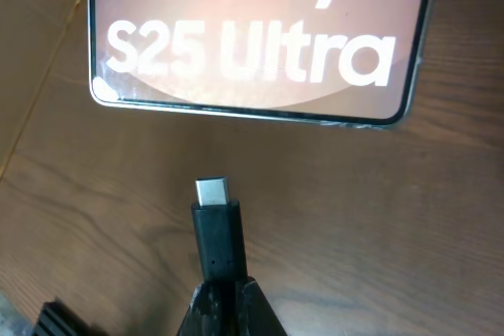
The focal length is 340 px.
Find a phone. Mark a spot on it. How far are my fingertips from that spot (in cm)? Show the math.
Where the fingertips would meet: pixel (217, 308), depth ~ 9.5 cm
Phone: pixel (311, 61), depth ~ 7.3 cm
Forward = object depth - fingertip depth = 7.3 - 9.5 = -2.2 cm
Right of the fingertips ~ 2.1 cm
Down from the fingertips ~ -6.2 cm
Straight-line distance = sqrt(forward**2 + right**2 + down**2) = sqrt((-2.2)**2 + 2.1**2 + (-6.2)**2) = 6.9 cm
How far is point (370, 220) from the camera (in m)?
0.343
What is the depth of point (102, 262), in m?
0.531
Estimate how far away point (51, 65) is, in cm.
80.4
